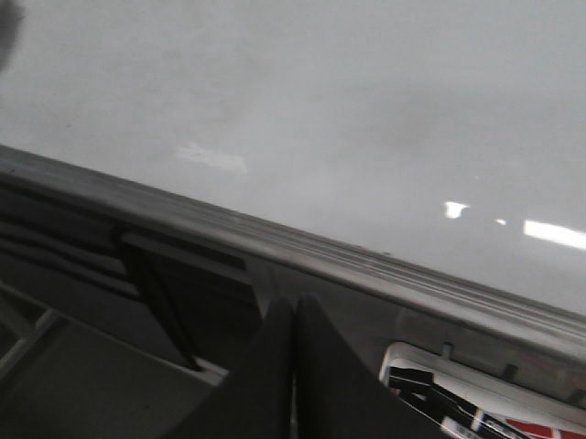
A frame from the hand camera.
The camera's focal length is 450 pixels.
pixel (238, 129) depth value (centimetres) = 24.2
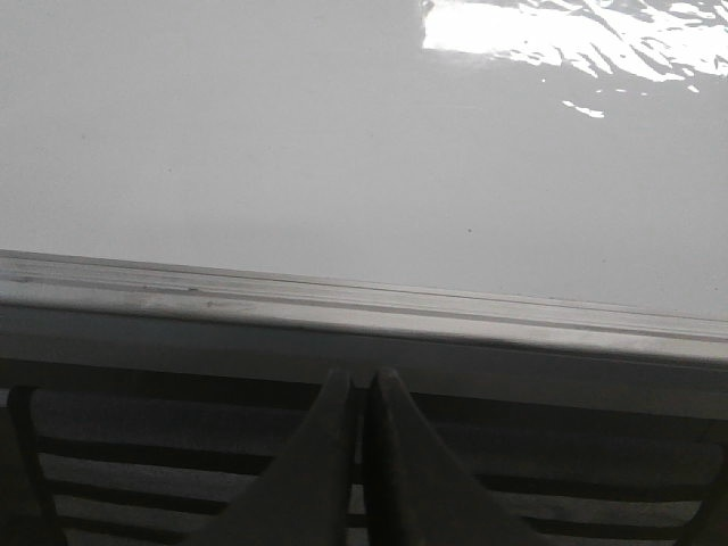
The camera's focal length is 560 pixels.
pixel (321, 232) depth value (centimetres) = 21.2
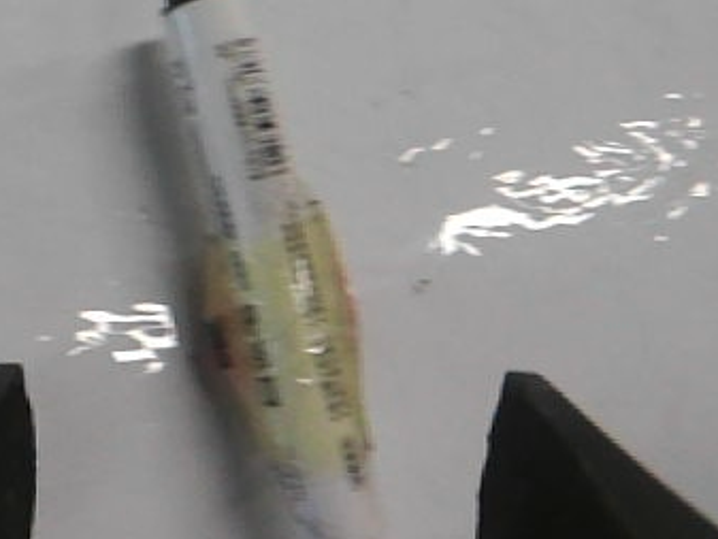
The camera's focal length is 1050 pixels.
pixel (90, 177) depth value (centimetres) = 18.1
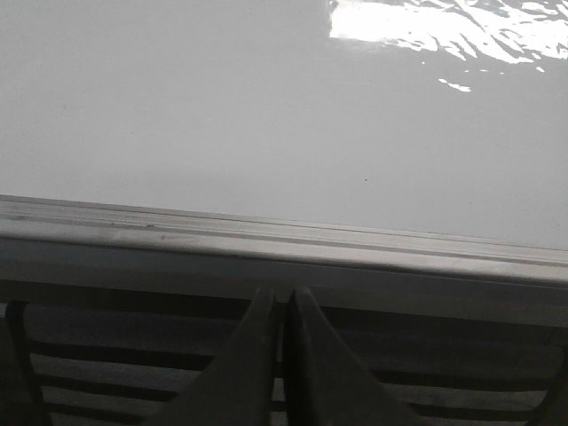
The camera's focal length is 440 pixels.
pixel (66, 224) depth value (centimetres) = 18.3
